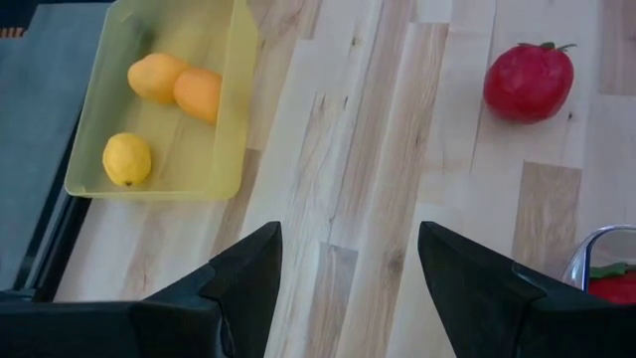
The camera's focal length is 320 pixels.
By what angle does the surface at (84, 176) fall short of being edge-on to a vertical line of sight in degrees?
31
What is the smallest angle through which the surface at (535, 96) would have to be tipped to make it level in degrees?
47
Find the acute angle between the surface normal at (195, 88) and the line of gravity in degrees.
12
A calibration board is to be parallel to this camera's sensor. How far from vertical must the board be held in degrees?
68
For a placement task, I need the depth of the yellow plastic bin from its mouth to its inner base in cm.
6
